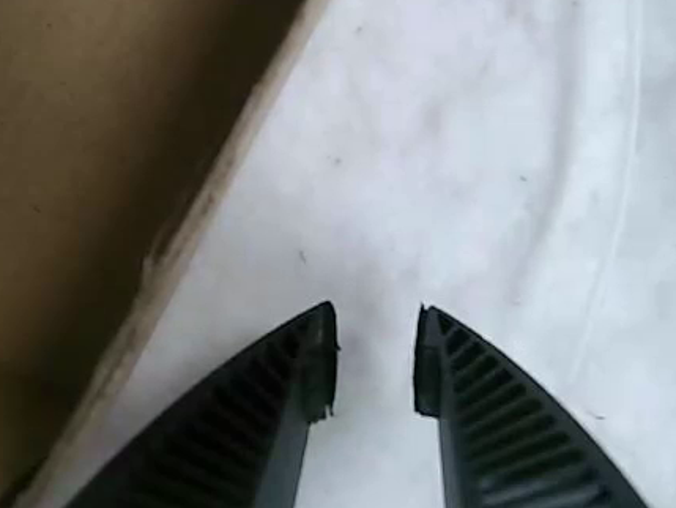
If I'm looking through this camera, how far away is the point at x=0, y=27?
Approx. 15.1 cm

Depth estimate for the point at x=57, y=267, please.
Approx. 15.3 cm

distance from camera to the point at x=70, y=98?
Approx. 15.3 cm

